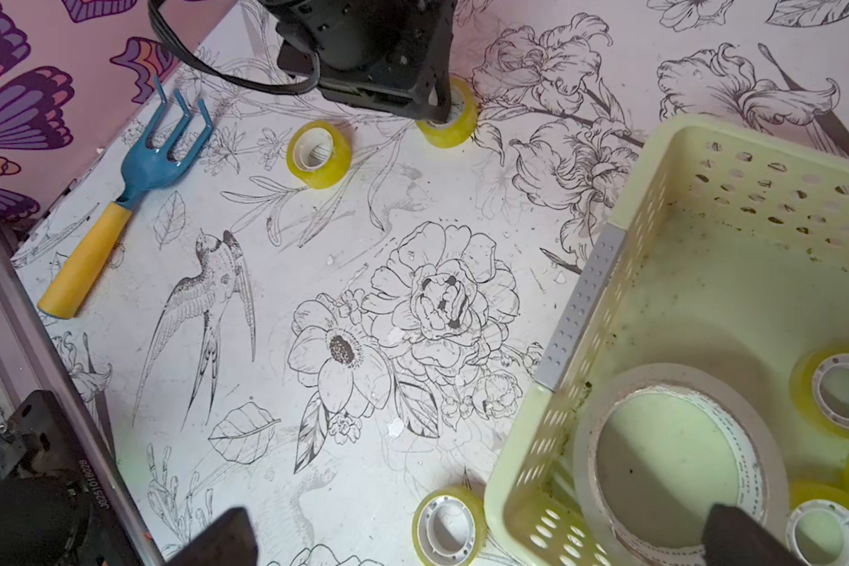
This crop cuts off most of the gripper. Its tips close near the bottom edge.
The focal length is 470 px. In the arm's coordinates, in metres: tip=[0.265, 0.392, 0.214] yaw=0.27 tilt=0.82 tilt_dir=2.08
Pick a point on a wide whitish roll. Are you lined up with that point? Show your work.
Wide whitish roll: pixel (679, 409)
Spot straight below the gripper: (565, 474)
Gap right in the image ≈ 0.068 m
Gap up in the image ≈ 0.034 m
Image right, in the arm's axes = (cos(yaw), sin(yaw)) = (cos(0.27), sin(0.27)) = (0.964, 0.267)
Image up, in the arm's axes = (-sin(yaw), cos(yaw)) = (-0.267, 0.964)
Move = gap right × image right + gap up × image up = 0.068 × (0.964, 0.267) + 0.034 × (-0.267, 0.964) = (0.056, 0.051) m
Target = tip + move = (0.265, 0.392) + (0.056, 0.051) = (0.321, 0.443) m
Distance to move = √(0.056² + 0.051²) = 0.076 m
Lined up (within 0.02 m)? 0.076 ≥ 0.02, so no
